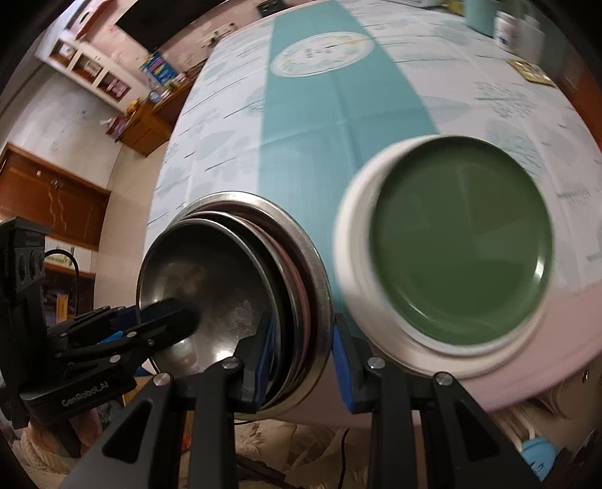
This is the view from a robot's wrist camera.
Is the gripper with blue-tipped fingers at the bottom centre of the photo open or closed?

It is open.

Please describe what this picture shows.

The picture shows black gripper fingers near a nested stack of metal bowls and a green plate resting on white dishware, on a table with a white and teal covering.

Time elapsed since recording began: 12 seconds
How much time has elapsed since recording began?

12 seconds

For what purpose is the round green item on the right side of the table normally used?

It is normally used for serving food.

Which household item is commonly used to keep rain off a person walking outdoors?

An umbrella

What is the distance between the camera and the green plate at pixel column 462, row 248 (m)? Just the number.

0.154

